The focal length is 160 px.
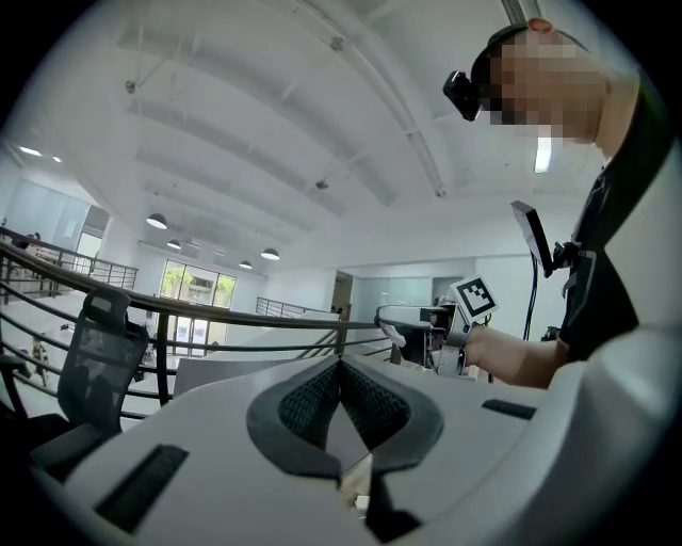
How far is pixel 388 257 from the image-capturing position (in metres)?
3.336

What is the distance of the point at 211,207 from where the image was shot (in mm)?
4264

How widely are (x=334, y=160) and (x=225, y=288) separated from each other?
22.160ft

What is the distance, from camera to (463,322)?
0.187 m

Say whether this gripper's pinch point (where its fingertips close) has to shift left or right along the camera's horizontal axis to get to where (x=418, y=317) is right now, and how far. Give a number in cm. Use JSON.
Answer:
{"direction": "right", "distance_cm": 10.3}

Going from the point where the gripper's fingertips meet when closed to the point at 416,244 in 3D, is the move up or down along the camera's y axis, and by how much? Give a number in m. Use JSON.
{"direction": "up", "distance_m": 0.669}

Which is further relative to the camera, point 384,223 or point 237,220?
point 237,220

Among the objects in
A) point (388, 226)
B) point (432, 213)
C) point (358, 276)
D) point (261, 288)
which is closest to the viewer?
point (432, 213)

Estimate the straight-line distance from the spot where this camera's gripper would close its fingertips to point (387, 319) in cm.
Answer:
13.5

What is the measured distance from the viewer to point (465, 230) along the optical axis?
2351 mm

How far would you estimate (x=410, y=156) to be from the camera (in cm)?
221.8

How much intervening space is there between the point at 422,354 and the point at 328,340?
350.6cm

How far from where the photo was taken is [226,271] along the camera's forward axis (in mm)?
6357

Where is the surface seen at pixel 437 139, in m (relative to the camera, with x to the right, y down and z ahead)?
(1.373, -1.929, 1.656)

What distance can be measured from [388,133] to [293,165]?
2.005 meters

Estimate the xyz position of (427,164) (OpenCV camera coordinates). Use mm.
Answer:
(1381, -1749, 2053)

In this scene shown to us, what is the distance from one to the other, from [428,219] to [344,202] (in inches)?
83.93

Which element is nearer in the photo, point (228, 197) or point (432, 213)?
point (432, 213)

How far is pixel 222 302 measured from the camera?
20.320 ft

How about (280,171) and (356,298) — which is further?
(356,298)

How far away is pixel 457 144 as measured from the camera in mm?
1636

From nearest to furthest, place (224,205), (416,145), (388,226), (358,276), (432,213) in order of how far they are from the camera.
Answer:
(416,145), (432,213), (388,226), (224,205), (358,276)

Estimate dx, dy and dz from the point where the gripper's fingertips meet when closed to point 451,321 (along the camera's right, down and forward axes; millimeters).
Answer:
(149, 11, 86)

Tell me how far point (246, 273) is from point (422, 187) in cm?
732.8

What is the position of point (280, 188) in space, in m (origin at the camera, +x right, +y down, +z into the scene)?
(-1.476, -2.205, 3.624)

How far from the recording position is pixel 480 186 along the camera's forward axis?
2157 millimetres

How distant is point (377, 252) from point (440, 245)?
4.392 feet
